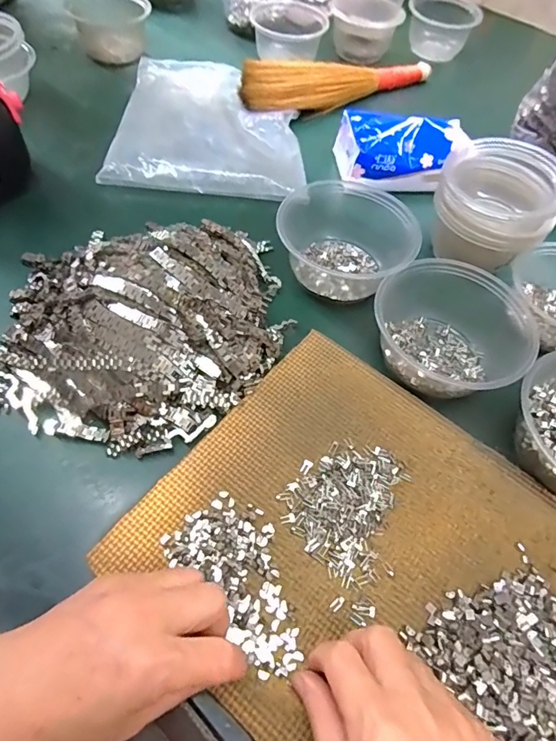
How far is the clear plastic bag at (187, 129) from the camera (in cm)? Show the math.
Opposite edges: (103, 161), (306, 179)
Physical span ≈ 26.0 cm
Apparent span = sqrt((306 - 103)^2 + (179 - 161)^2) = 204 px
Focal length ≈ 460 px
Distance from the camera = focal length * physical span / apparent span = 460 * 26.0 / 204 = 58.6 cm
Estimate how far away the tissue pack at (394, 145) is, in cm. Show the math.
Opposite edges: (335, 140), (466, 154)
Physical span ≈ 15.6 cm
Apparent span = sqrt((466 - 335)^2 + (154 - 140)^2) = 132 px
Distance from the camera = focal length * physical span / apparent span = 460 * 15.6 / 132 = 54.4 cm
